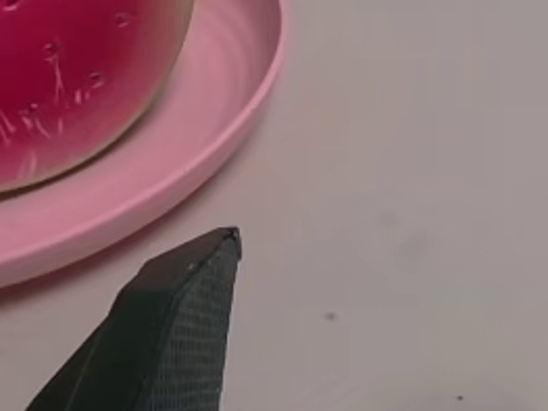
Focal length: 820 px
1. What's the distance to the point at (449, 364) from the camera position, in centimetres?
The camera is 20.5 centimetres from the point at (449, 364).
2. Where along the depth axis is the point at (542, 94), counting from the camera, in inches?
Depth: 10.8 inches.
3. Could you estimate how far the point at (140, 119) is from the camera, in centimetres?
27.9 centimetres from the camera.
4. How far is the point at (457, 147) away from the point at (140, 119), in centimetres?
Roughly 10.4 centimetres in a straight line.
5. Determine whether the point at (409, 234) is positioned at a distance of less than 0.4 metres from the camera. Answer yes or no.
yes
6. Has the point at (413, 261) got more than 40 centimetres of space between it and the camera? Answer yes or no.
no
